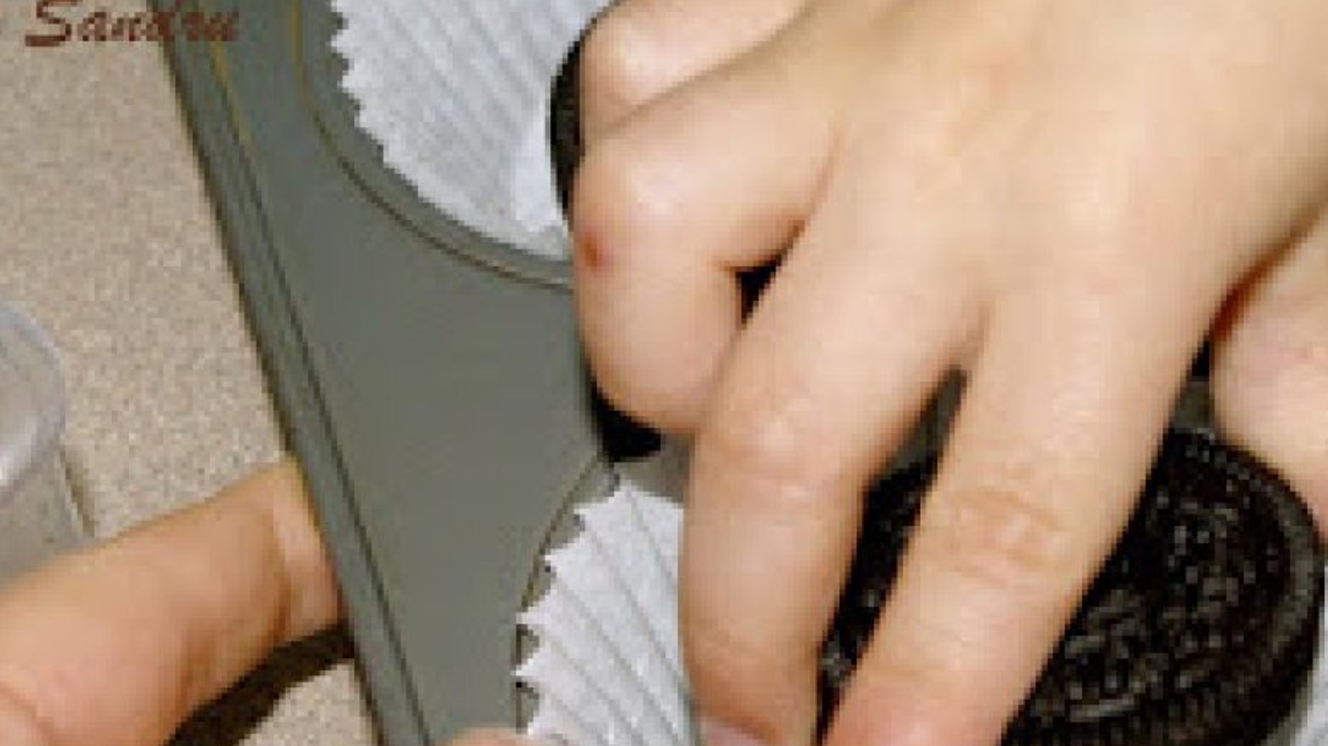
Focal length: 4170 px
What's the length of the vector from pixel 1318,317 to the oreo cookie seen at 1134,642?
Approximately 3.2 cm.
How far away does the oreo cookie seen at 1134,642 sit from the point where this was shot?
The oreo cookie seen at 1134,642 sits about 34.9 cm away.
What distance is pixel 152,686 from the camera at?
Maybe 38.0 cm.
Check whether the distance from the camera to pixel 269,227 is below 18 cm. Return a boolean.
False
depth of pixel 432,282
Looks like 38.5 cm.
